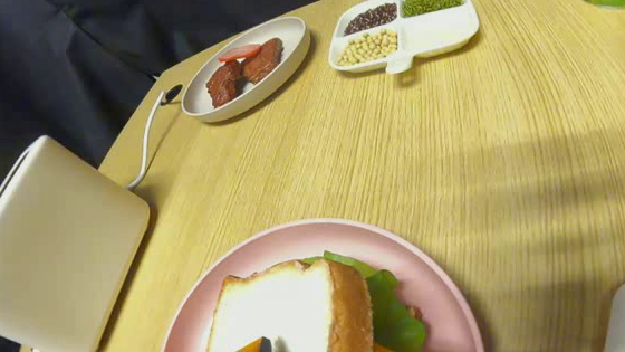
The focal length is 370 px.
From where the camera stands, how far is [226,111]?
16.06 inches

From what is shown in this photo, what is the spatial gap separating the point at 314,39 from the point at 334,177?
0.277 m

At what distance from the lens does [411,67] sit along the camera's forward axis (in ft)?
1.059

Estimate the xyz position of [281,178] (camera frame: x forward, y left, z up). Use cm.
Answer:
(32.2, 2.7, -0.2)

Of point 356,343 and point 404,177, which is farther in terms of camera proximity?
point 404,177

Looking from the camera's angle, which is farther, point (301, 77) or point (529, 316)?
point (301, 77)

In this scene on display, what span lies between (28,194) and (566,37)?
49.9cm

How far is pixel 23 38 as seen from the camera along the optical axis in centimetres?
71.7

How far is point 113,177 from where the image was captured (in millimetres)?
574

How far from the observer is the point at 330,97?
35.8 centimetres

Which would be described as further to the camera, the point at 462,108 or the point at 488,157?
the point at 462,108

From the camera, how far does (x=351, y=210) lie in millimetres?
260

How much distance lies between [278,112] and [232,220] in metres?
0.148

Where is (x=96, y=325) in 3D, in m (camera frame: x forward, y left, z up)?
(0.294, 0.218, -0.169)

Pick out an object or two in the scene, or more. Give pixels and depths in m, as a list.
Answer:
- leafy greens (397, 314): 0.164 m
- pink plate (455, 329): 0.153 m

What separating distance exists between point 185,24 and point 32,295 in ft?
2.809

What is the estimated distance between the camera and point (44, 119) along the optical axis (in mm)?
836

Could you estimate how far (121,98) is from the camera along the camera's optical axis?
981 mm
